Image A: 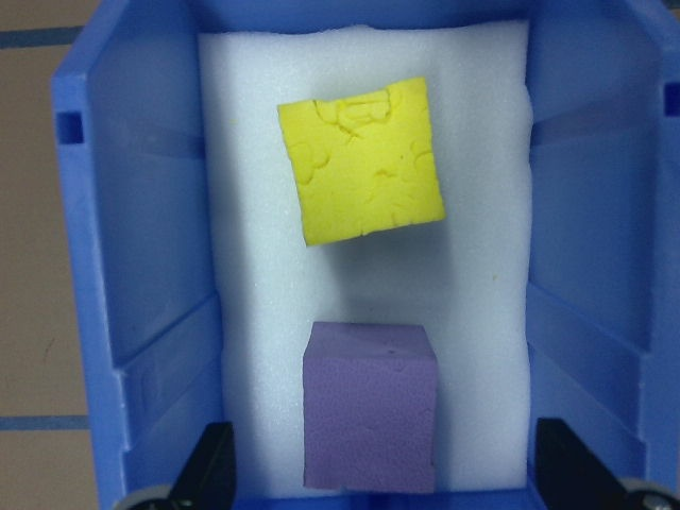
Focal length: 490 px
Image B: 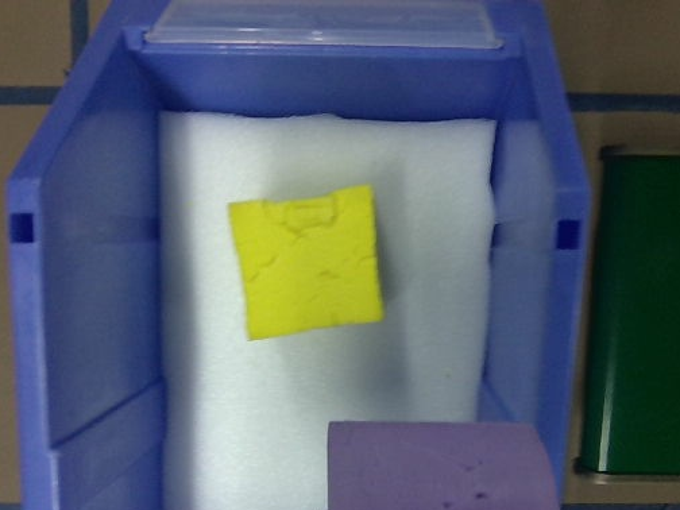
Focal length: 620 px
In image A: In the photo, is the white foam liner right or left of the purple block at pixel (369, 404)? Left
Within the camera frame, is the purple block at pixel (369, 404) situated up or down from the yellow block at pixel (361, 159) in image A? Down
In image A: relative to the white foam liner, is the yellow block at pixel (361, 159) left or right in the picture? Right
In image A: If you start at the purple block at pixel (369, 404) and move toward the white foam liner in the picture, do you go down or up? Up
